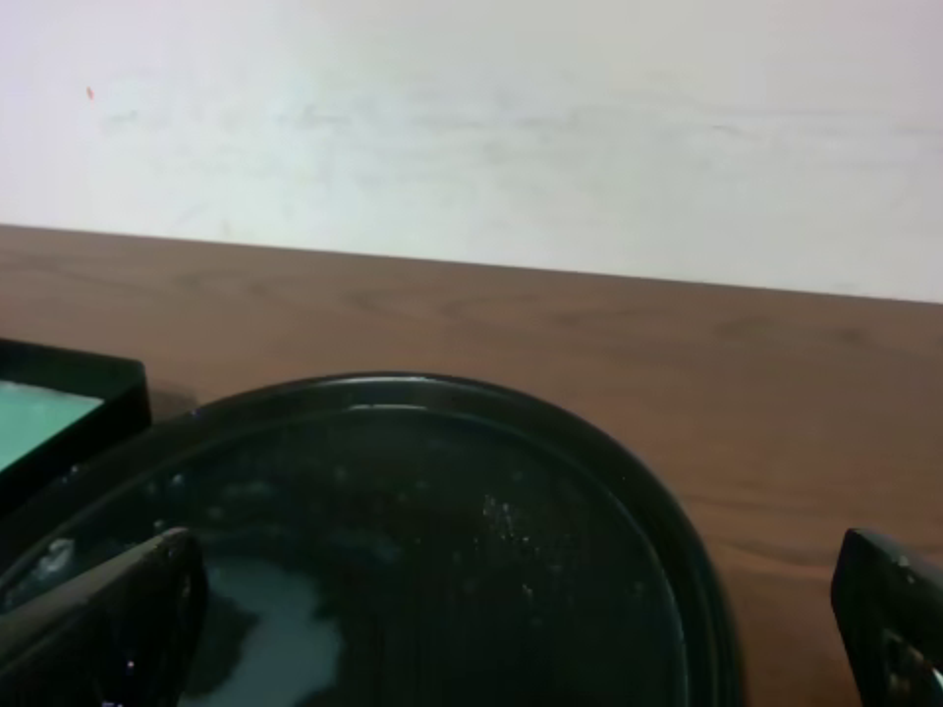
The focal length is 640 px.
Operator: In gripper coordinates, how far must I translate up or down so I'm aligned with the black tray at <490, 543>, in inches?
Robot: Go 5.8 inches down.
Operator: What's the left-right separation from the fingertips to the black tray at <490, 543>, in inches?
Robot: Just about 0.4 inches to the left.
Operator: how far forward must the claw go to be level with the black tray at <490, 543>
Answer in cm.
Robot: 17.6 centimetres along the approach axis.
